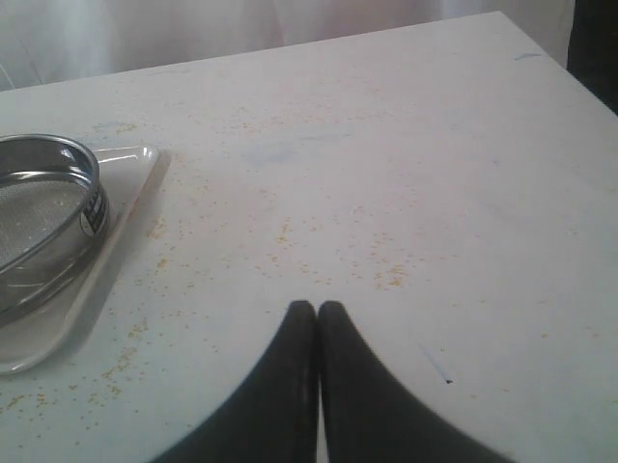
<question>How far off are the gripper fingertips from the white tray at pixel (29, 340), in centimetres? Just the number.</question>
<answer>28.2</answer>
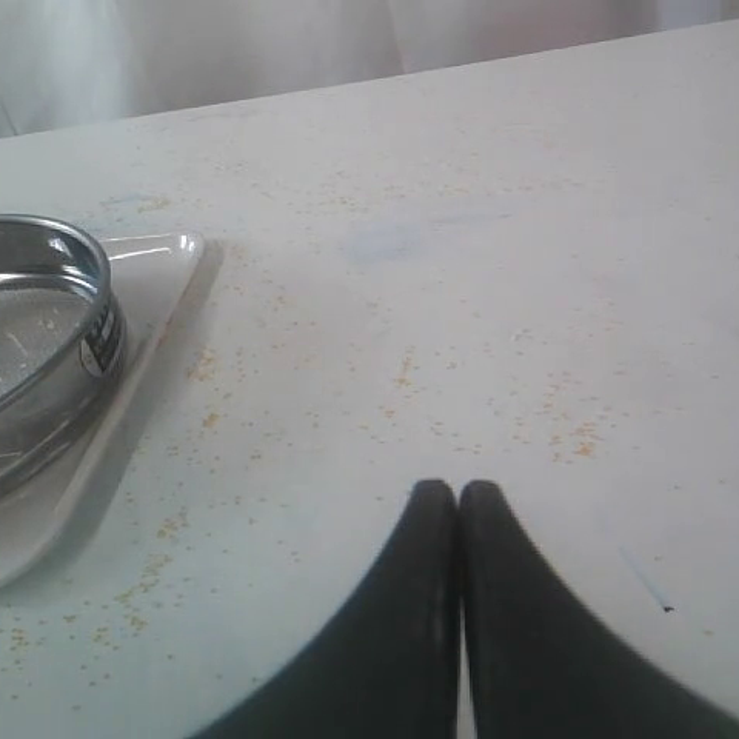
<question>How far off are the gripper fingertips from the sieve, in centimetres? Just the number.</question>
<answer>38.8</answer>
